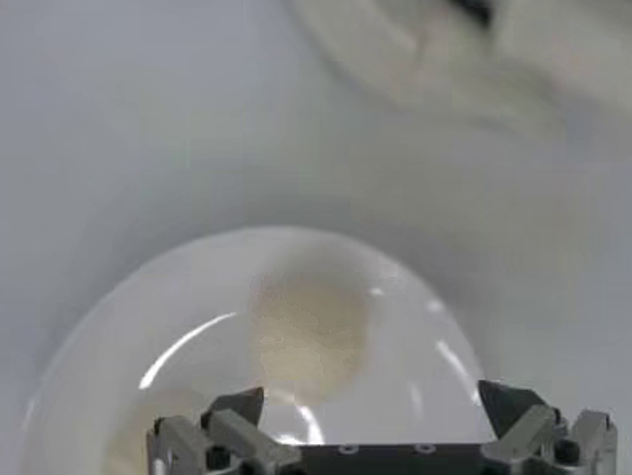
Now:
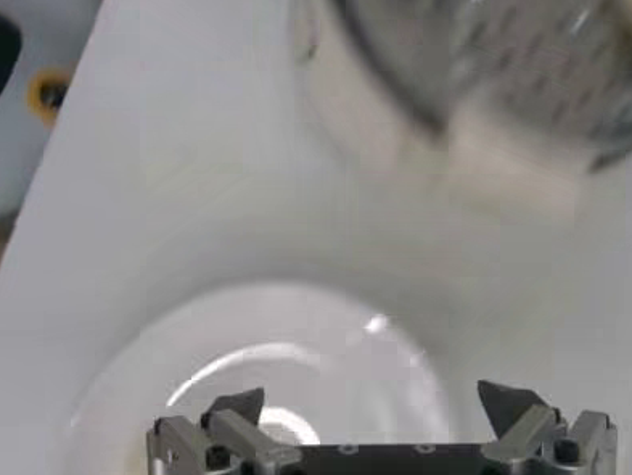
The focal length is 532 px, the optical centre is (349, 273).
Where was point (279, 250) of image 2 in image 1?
[265, 192]
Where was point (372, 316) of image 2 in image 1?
[381, 264]
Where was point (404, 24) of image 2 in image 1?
out of view
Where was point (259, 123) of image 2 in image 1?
[231, 39]
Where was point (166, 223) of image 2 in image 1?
[125, 164]
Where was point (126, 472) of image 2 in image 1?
[98, 469]
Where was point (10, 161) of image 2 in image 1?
out of view
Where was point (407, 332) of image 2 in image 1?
[420, 282]
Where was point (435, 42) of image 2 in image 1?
out of view
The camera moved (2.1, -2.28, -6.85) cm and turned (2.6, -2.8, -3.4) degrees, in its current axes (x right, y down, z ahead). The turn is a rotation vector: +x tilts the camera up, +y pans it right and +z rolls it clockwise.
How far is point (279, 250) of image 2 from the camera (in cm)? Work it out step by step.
Match in image 1: (265, 192)
Lens distortion: small
Without the rotation = (265, 192) rotated by (-2.6, 2.8, 3.4) degrees = (296, 213)
Disparity in y = 213 − 250 = -37 px
Pixels from centre = 213 − 273 = -60 px
Depth = (focal length × move down − pixels from centre × move ahead) / disparity = (532 × (-2.28) − (-60) × (-6.85)) / (-37) = (-1212.96 − 411) / (-37) = -1623.96 / (-37) = 43.9 cm
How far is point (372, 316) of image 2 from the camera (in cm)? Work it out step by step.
Match in image 1: (381, 264)
Lens distortion: small
Without the rotation = (381, 264) rotated by (-2.6, 2.8, 3.4) degrees = (407, 291)
Disparity in x = 407 − 372 = 35 px
Pixels from centre = 407 − 349 = 58 px
Depth = (focal length × move right − pixels from centre × move ahead) / disparity = (532 × 2.1 − 58 × (-6.85)) / 35 = (1117.2 − (-397.3)) / 35 = 1514.5 / 35 = 43.3 cm
